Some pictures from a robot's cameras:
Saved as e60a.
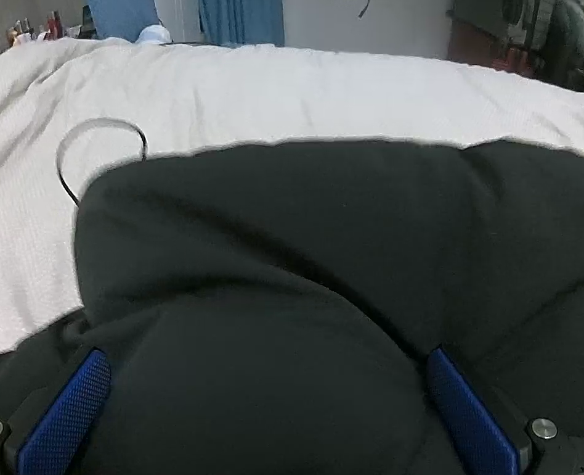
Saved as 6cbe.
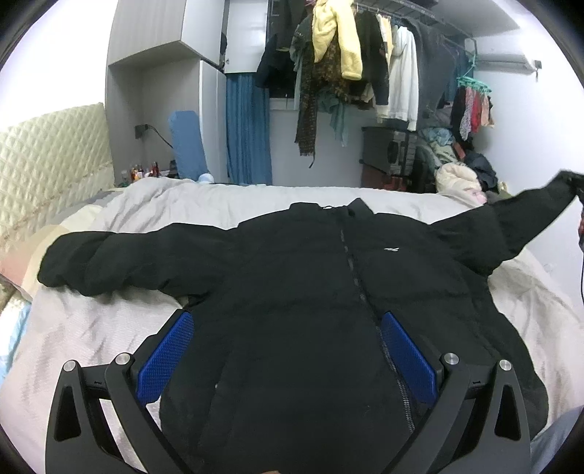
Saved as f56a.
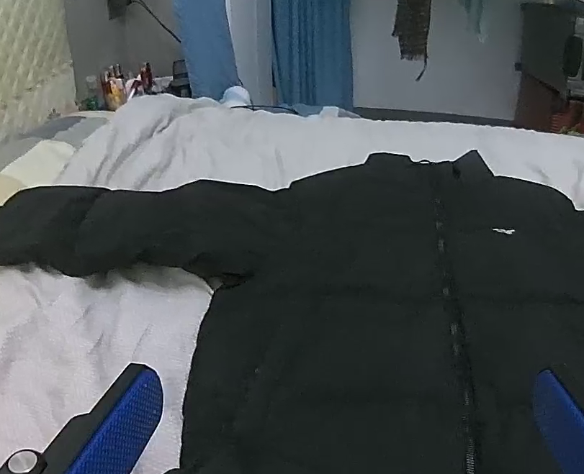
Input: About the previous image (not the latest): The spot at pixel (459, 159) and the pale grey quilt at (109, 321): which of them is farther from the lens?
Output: The spot at pixel (459, 159)
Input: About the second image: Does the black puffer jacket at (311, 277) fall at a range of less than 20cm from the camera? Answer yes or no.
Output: No
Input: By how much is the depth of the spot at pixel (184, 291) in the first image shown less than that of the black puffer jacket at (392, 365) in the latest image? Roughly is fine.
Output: 29cm
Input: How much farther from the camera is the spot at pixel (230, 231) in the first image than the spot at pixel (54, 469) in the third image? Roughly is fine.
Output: 5cm
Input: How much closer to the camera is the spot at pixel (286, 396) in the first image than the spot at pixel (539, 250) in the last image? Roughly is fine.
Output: 46cm
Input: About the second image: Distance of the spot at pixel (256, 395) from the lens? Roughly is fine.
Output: About 19cm
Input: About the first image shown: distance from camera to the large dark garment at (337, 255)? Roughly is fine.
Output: About 12cm
